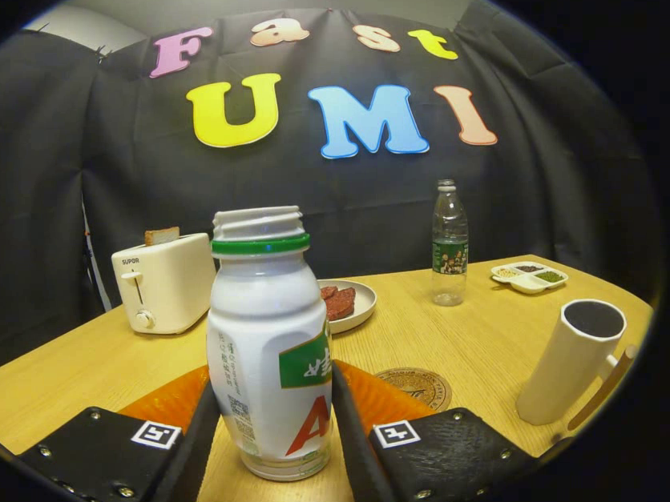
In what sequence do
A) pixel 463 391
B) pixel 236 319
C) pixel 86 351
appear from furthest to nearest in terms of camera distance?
pixel 86 351 > pixel 463 391 > pixel 236 319

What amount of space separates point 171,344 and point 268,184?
567 mm

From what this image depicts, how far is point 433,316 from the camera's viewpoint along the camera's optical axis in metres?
0.35

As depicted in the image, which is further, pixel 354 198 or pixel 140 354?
pixel 354 198

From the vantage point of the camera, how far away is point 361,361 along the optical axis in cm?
24.6

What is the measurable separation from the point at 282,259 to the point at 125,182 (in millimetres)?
858

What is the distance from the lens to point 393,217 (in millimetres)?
769

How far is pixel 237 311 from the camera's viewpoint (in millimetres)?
84

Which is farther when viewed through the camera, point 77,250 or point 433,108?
point 433,108

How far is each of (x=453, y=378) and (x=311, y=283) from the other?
0.20 metres

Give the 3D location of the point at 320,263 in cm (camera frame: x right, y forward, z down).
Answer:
(-4.0, 76.7, 4.0)

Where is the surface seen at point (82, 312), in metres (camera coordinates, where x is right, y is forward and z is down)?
(-0.798, 0.528, 0.226)

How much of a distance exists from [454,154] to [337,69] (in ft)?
1.68

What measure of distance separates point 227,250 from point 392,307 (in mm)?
355

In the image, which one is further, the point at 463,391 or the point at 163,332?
the point at 163,332

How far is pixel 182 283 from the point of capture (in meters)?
0.34

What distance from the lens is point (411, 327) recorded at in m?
0.32

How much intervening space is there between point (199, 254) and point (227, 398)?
1.258ft

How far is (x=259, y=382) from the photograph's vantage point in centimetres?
8.3

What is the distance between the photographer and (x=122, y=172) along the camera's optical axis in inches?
23.71

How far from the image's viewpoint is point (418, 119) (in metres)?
0.74

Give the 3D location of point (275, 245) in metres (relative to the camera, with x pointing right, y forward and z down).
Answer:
(-0.020, 0.087, -0.002)

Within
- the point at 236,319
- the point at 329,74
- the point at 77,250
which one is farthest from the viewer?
the point at 329,74
